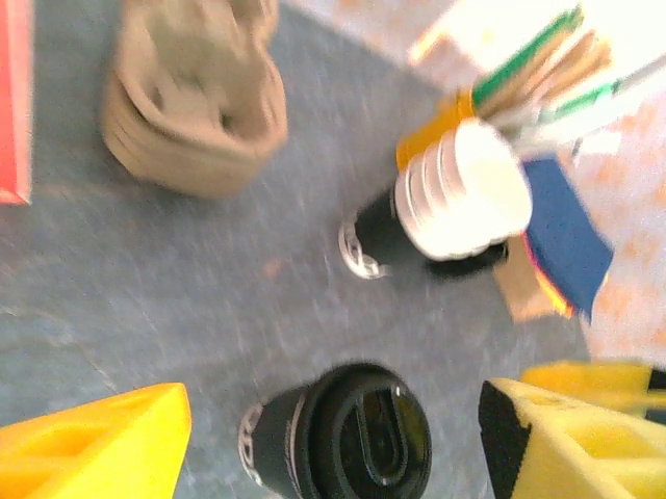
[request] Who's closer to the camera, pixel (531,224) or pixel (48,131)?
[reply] pixel (48,131)
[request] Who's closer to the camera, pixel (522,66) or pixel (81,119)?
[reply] pixel (81,119)
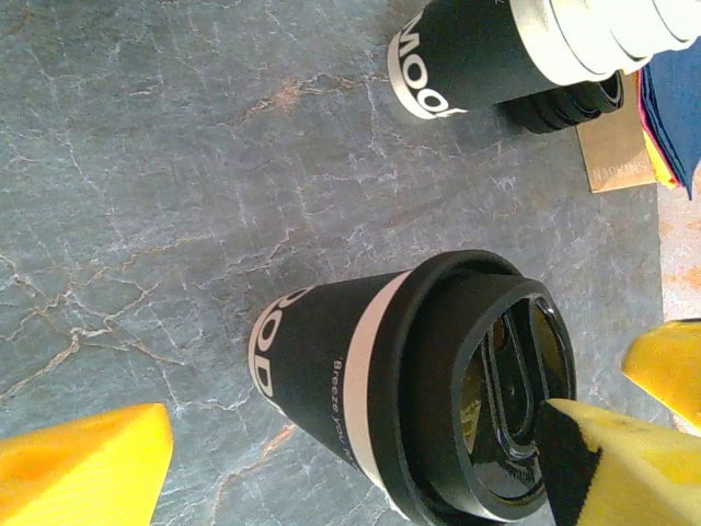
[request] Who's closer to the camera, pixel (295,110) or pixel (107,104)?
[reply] pixel (107,104)
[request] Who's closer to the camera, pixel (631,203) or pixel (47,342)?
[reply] pixel (47,342)
